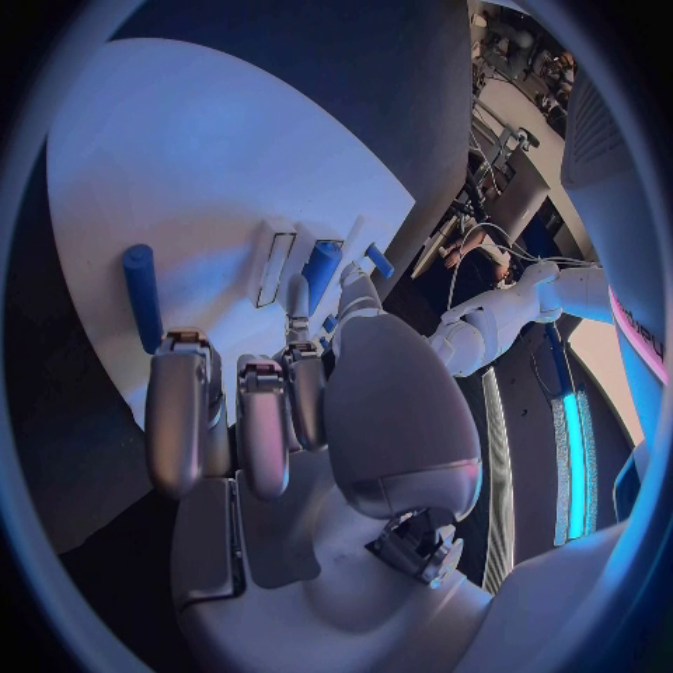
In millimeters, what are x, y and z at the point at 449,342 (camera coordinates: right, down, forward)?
(207, 11, 294)

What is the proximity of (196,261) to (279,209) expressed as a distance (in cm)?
5.6

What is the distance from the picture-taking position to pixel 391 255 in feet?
1.292

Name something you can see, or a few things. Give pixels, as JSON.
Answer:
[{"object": "cylinder", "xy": [140, 295]}]

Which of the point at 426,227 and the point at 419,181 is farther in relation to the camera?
the point at 426,227

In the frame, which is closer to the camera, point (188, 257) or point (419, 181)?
point (188, 257)

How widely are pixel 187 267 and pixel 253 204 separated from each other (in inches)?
1.82

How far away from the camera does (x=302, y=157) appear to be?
0.301 feet

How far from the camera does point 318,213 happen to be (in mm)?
136

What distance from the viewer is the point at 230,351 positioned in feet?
0.549

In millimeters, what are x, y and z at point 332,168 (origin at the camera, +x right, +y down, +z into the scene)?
(1, -94, 114)

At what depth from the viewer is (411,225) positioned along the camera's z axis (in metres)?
0.347

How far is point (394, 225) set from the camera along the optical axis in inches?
10.58

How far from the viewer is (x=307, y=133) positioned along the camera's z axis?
0.272ft

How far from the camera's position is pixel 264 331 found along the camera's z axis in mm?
195

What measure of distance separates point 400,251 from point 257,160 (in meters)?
0.414

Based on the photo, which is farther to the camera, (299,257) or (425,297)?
(425,297)

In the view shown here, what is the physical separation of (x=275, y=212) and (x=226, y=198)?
3.5 cm
